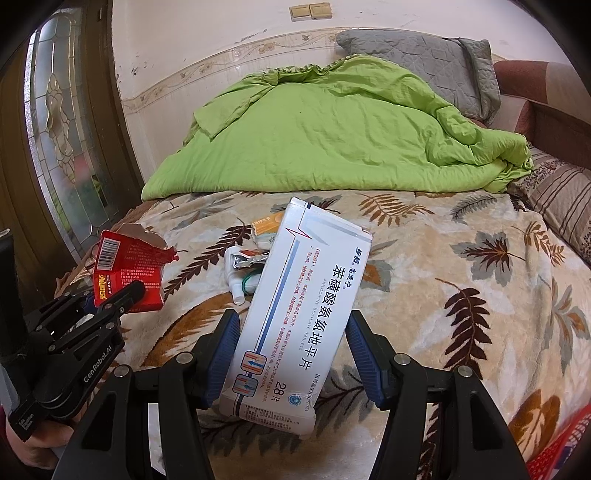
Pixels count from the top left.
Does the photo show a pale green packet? no
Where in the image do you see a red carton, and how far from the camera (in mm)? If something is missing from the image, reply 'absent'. 126,266, 169 millimetres
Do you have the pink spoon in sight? no
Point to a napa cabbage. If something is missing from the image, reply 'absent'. absent
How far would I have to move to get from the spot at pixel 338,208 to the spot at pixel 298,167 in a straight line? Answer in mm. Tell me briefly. 181 millimetres
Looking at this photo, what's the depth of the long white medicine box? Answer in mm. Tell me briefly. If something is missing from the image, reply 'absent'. The depth is 107 millimetres.
